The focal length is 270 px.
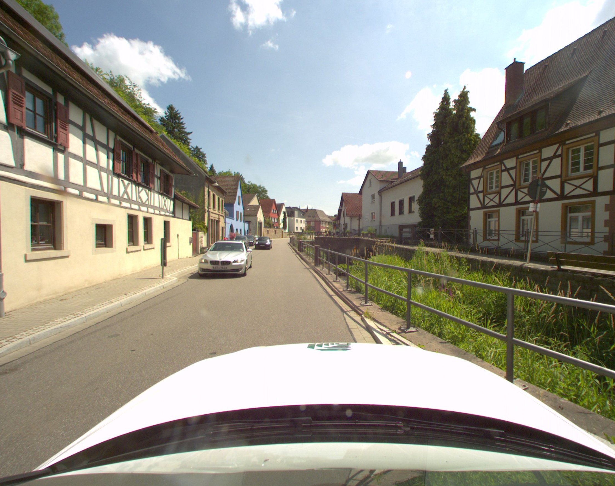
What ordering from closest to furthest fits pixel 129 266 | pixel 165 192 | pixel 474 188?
1. pixel 129 266
2. pixel 165 192
3. pixel 474 188

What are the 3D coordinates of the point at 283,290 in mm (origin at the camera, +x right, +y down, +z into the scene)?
(-707, 1419, 8135)

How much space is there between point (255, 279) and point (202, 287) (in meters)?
2.09

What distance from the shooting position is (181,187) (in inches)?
1015

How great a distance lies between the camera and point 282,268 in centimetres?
1417

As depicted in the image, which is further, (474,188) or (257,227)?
(257,227)

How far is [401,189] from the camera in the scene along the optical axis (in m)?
30.5

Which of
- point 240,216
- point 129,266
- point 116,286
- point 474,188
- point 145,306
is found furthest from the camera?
point 240,216

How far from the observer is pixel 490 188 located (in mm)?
16396

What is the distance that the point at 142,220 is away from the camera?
11.9m

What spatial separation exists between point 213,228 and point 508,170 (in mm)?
27369

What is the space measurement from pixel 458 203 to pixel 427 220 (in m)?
2.76

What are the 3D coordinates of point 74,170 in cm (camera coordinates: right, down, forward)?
(-635, -196, 780)

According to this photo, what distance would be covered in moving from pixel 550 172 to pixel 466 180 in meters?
7.46

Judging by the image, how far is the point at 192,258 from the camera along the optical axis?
59.5 ft

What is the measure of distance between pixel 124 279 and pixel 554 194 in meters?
18.8

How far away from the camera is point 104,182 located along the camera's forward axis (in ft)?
30.4

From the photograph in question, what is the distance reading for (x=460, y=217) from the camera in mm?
19717

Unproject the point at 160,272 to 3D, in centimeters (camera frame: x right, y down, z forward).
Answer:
(-599, 119, 1146)

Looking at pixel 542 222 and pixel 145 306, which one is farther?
pixel 542 222

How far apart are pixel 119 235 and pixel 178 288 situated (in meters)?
3.17

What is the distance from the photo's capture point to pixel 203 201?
2619 cm

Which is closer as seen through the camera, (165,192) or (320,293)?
(320,293)
